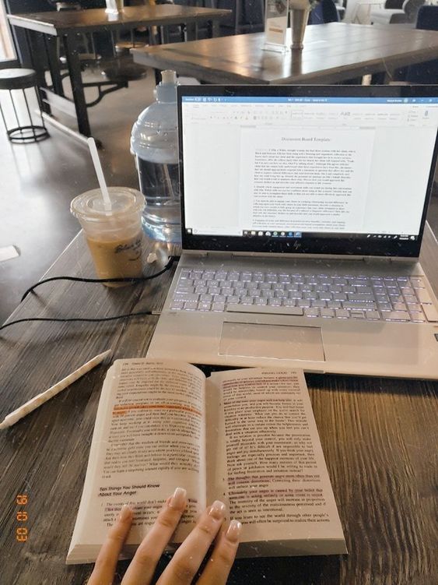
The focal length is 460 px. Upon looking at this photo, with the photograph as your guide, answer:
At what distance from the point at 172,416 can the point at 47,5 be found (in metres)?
5.71

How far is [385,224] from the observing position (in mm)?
738

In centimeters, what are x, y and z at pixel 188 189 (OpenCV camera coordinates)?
(-5, -17, 74)

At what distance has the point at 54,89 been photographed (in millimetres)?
3697

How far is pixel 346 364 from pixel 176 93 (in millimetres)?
468

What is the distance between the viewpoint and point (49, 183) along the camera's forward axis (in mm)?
2785

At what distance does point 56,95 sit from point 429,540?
12.2 feet

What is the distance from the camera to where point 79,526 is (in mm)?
428

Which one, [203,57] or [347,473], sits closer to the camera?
[347,473]

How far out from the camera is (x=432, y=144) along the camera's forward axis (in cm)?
68

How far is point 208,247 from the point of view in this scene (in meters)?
0.78

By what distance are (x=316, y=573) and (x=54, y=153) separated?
325 centimetres

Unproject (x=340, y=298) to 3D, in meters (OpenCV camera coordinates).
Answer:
(0.19, 0.01, 0.71)

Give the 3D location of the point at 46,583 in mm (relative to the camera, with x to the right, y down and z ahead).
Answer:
(-154, 258, 408)

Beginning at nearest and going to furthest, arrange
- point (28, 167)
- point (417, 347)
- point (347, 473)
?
point (347, 473)
point (417, 347)
point (28, 167)

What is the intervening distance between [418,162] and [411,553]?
529 mm

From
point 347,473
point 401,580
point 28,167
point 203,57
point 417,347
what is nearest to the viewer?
point 401,580

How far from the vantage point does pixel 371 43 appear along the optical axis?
7.53 ft

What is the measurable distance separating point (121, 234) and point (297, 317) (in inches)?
12.3

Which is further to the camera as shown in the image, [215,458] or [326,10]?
[326,10]

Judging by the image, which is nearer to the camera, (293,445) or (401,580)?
(401,580)

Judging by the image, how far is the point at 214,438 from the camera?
516 mm

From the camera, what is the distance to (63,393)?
587 mm
